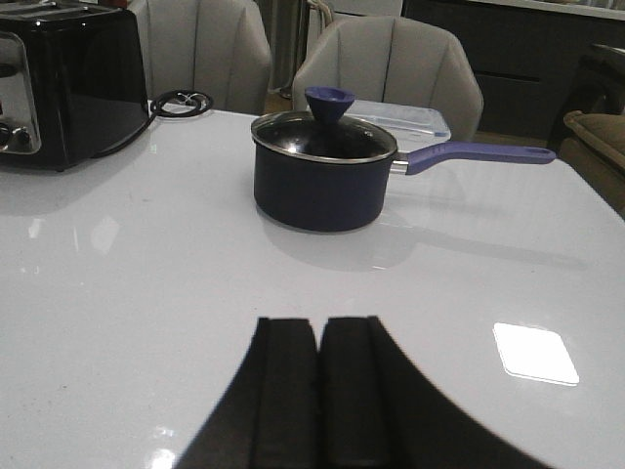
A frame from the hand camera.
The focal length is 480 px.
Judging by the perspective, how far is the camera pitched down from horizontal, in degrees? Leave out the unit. 30
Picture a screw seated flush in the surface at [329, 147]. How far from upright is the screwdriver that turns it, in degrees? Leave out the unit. 11
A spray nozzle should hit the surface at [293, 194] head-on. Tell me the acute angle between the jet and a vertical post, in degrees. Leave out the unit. 83
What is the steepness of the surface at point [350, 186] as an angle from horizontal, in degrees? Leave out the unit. 81
